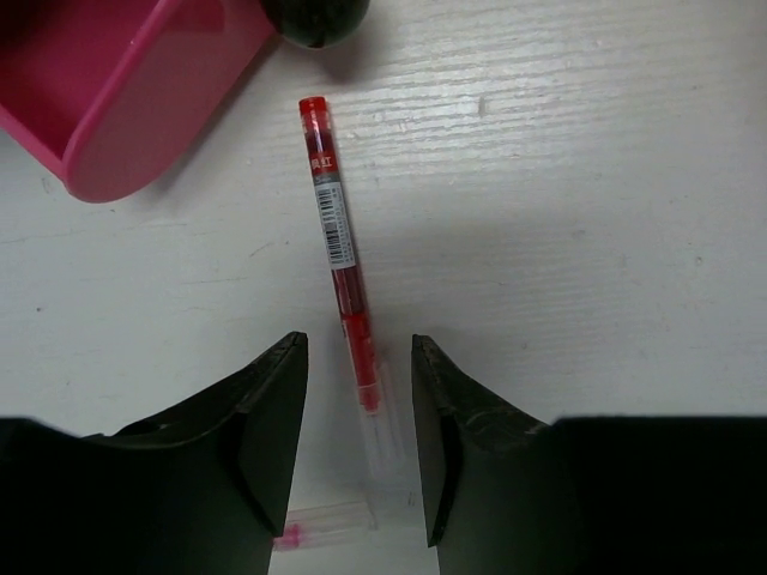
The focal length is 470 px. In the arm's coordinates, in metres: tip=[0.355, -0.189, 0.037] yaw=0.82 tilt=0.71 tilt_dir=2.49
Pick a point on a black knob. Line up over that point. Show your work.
Black knob: pixel (309, 23)
Going straight down, the gripper lands at: (365, 326)
Gap right in the picture ≈ -0.010 m
Gap up in the picture ≈ 0.090 m
Picture right, in the arm's axes = (cos(yaw), sin(yaw)) = (cos(0.82), sin(0.82)) = (0.682, 0.731)
Picture up, in the arm's axes = (-sin(yaw), cos(yaw)) = (-0.731, 0.682)
Move = gap right * picture right + gap up * picture up = -0.010 * (0.682, 0.731) + 0.090 * (-0.731, 0.682) = (-0.073, 0.054) m
New position = tip + move = (0.355, -0.189) + (-0.073, 0.054) = (0.282, -0.135) m
Length of the move = sqrt((-0.073)^2 + 0.054^2) = 0.091 m
Lined up to begin with (within 0.02 m)? 0.091 >= 0.02, so no
